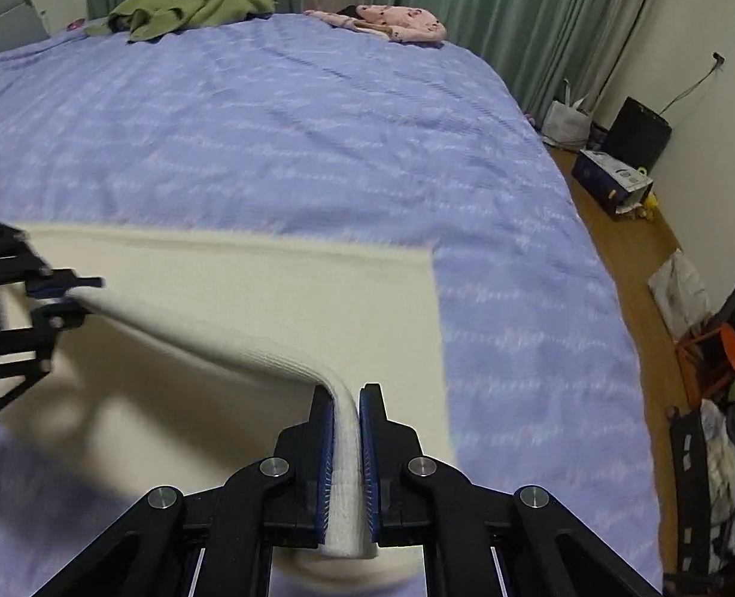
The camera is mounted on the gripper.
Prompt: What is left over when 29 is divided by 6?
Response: 5 is left over

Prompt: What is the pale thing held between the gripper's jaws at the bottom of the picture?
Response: It is the edge of a cream-coloured cloth.

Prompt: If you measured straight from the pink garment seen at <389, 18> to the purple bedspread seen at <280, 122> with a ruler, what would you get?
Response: About 779 millimeters.

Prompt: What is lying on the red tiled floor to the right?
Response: The floor is not red tile but brown and wood-like, and boxes and bags are lying on it.

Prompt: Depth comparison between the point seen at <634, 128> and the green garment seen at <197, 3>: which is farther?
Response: The point seen at <634, 128>.

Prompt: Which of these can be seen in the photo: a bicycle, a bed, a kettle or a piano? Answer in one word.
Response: Bed

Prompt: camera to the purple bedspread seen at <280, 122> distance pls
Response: About 500 millimeters.

